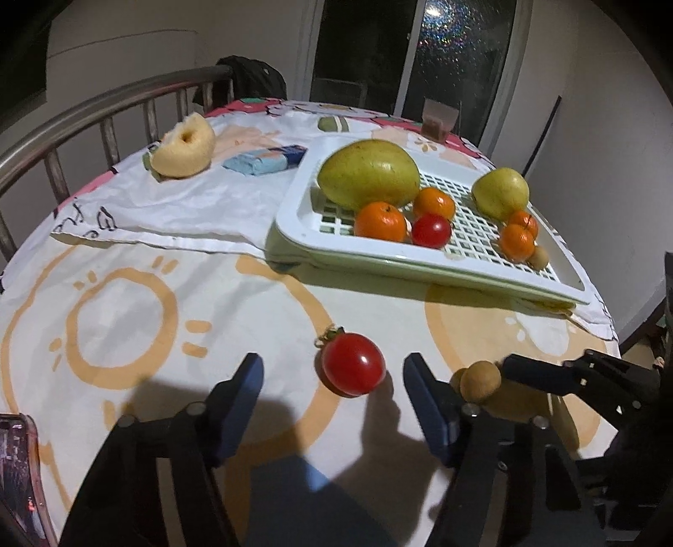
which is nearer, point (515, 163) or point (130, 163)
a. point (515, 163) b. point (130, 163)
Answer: b. point (130, 163)
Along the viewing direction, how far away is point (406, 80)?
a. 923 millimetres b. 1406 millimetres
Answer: b. 1406 millimetres
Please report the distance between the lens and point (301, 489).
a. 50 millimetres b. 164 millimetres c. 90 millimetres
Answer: c. 90 millimetres
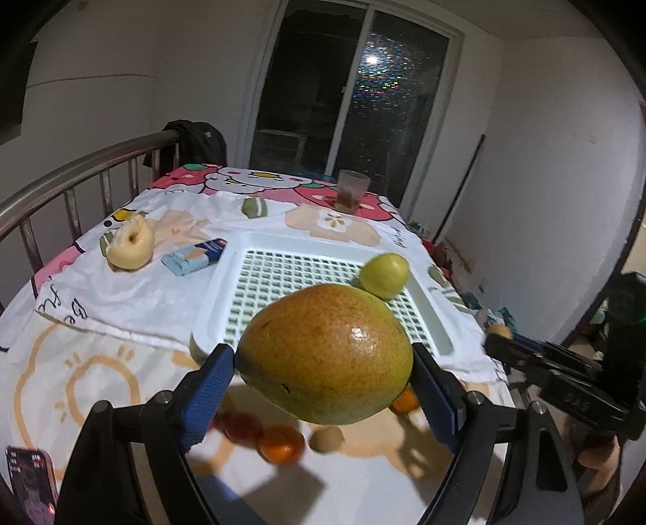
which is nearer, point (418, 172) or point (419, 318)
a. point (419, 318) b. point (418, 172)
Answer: a. point (419, 318)
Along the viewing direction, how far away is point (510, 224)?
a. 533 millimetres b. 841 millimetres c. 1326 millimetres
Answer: c. 1326 millimetres
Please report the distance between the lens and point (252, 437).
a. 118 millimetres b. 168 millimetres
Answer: b. 168 millimetres
